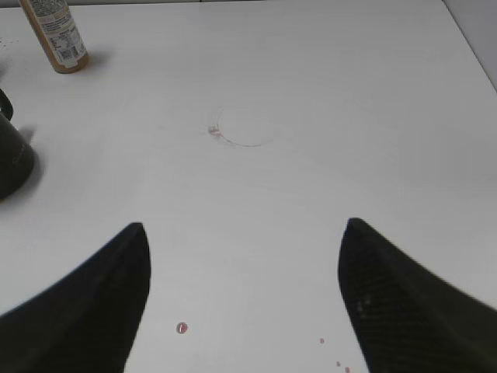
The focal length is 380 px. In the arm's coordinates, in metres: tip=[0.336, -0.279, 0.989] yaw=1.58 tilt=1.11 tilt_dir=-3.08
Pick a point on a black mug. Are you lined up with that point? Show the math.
Black mug: at (13, 160)
Going straight down, the gripper lands: below the picture
Offset right in the picture ~ -0.243 m
Offset up in the picture ~ 0.197 m
Picture right, in the arm's axes = (cos(yaw), sin(yaw)) = (cos(1.58), sin(1.58)) = (-0.009, 1.000)
Picture up, in the arm's axes = (-sin(yaw), cos(yaw)) = (-1.000, -0.009)
Move = offset right * picture right + offset up * picture up = -0.243 * (-0.009, 1.000) + 0.197 * (-1.000, -0.009) = (-0.195, -0.245) m
Target = tip + move = (0.336, -0.279) + (-0.195, -0.245) = (0.141, -0.524) m
Length of the move = sqrt((-0.195)**2 + (-0.245)**2) = 0.313 m
Lined up (within 0.02 m)? 0.313 >= 0.02, so no
